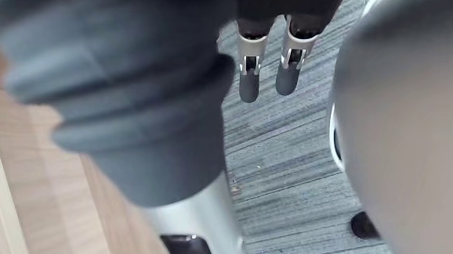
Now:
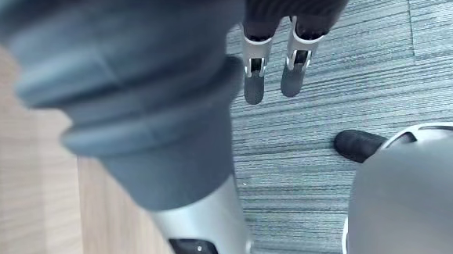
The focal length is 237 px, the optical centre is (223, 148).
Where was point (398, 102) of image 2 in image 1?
hidden
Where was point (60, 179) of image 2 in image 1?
[79, 211]
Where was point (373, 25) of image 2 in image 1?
out of view
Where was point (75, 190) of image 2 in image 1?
[96, 219]
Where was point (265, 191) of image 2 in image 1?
[280, 167]
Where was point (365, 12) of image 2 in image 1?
out of view
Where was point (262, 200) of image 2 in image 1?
[280, 177]
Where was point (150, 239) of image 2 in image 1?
hidden
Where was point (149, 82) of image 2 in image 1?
on the gripper
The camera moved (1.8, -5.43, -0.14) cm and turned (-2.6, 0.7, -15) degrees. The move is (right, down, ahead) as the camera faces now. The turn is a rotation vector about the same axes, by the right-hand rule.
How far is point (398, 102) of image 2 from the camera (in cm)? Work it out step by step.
Same point in image 1: hidden, so can't triangulate
Depth ~ 50.5 cm
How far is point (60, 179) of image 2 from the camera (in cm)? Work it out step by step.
Same point in image 1: (79, 211)
Lens distortion: small
Without the rotation = (79, 211) rotated by (2.6, -0.7, 15) degrees = (66, 161)
Shift in y = 161 - 179 = -18 px
Pixels from centre = 161 - 148 = 13 px
Depth = (focal length * move down - pixels from centre * move ahead) / shift = (237 * (-5.43) - 13 * (-0.14)) / (-18) = (-1286.91 - (-1.82)) / (-18) = -1285.09 / (-18) = 71.4 cm
